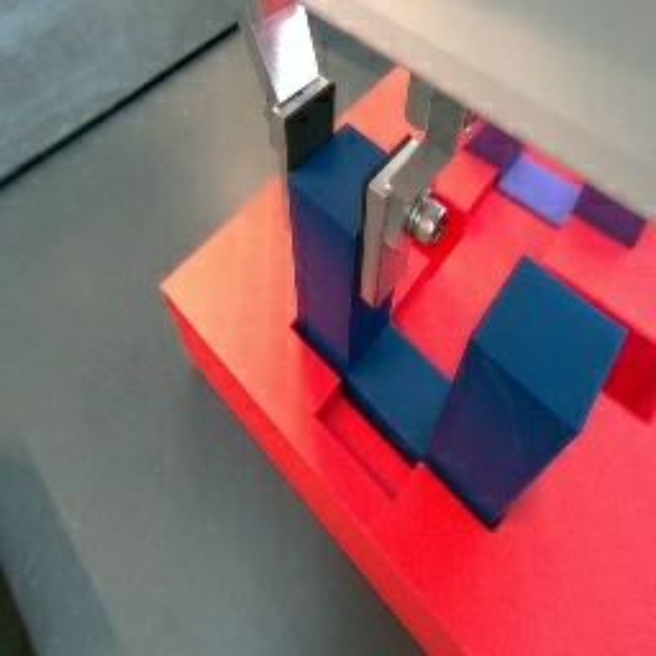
1. How far into the scene is the spot at pixel x=347, y=226, counting from the camera? Reply in plain English.
Approximately 12.6 centimetres.
2. please estimate depth for the spot at pixel x=518, y=237
Reply in plain English.
Maybe 21.6 centimetres.
3. What's the as-the-crow-flies distance from the spot at pixel x=488, y=354 to the spot at pixel x=654, y=342? Reply in plain English.
Around 12.3 centimetres, point to point.
4. The spot at pixel x=488, y=354 further away than the spot at pixel x=32, y=442?
No
5. What's the straight distance from the spot at pixel x=347, y=226 over to the spot at pixel x=518, y=237? Reply in plain English.
~13.5 centimetres
6. Tell me how far it is between the spot at pixel x=267, y=352 and the spot at pixel x=32, y=442. Reply in plain English.
Close to 15.1 centimetres.
